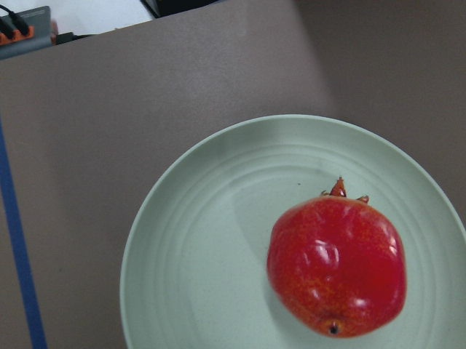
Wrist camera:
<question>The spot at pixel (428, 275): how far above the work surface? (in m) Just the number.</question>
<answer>0.017</answer>
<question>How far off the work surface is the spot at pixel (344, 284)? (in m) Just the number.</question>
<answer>0.080</answer>
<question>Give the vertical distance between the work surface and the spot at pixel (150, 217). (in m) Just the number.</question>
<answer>0.025</answer>
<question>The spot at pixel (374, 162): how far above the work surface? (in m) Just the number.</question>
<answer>0.019</answer>
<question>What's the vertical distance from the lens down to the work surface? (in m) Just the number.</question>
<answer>0.251</answer>
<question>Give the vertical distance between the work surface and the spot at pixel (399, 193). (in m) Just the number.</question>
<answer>0.018</answer>
